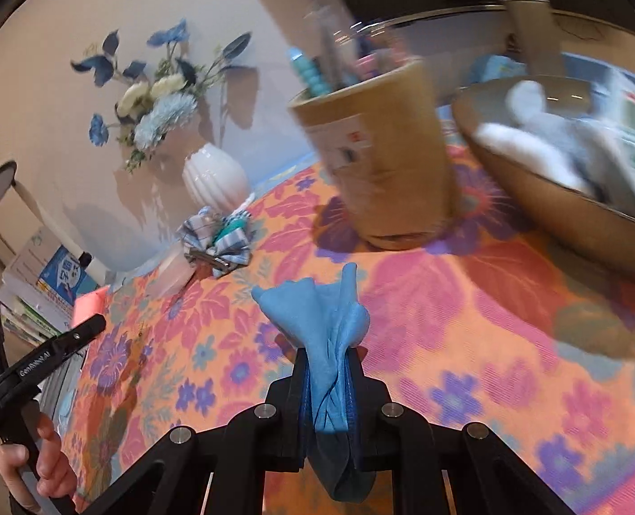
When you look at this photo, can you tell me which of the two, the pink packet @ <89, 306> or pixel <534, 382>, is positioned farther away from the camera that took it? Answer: the pink packet @ <89, 306>
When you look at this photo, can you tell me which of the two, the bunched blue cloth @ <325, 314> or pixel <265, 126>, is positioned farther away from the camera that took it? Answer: pixel <265, 126>
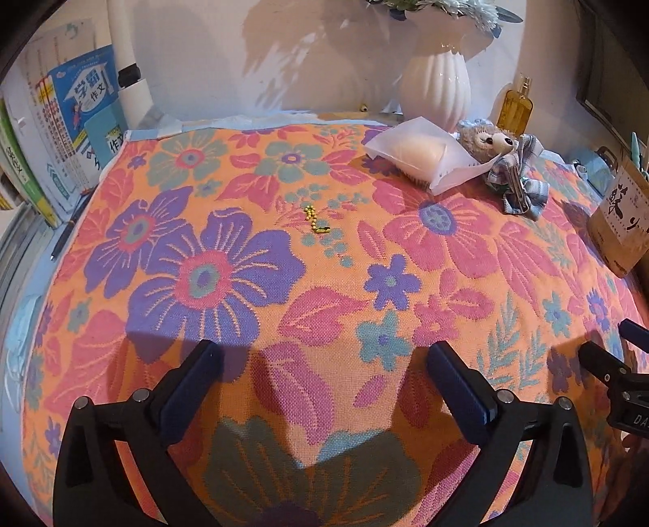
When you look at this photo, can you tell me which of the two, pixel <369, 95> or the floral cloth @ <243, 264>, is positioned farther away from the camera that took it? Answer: pixel <369, 95>
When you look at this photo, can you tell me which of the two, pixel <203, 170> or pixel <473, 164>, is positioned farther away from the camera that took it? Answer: pixel <203, 170>
